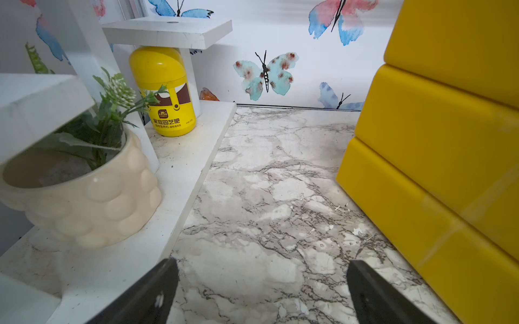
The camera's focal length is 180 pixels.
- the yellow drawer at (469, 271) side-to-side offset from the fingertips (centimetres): 16.9 right
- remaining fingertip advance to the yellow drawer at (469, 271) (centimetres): 3.2
